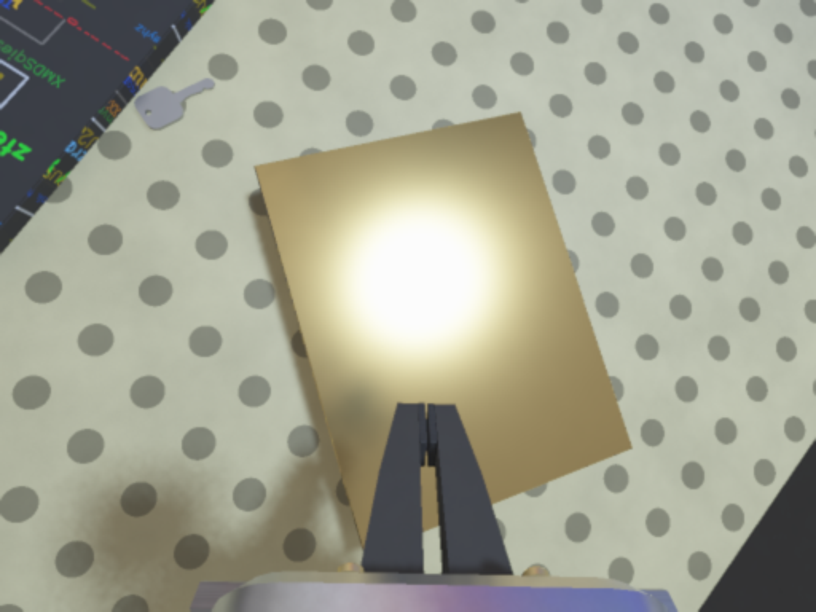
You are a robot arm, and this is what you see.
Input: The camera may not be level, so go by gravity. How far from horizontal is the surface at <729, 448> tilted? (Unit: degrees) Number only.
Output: 0
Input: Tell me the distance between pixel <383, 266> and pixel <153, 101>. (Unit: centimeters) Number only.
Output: 19
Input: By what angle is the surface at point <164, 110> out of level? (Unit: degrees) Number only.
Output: 0
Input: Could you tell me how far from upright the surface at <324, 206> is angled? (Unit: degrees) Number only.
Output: 90
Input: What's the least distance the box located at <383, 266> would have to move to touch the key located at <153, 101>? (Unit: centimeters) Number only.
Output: 7
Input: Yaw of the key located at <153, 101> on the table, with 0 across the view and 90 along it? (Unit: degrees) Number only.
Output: 35
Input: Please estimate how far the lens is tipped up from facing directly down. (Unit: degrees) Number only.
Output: 12
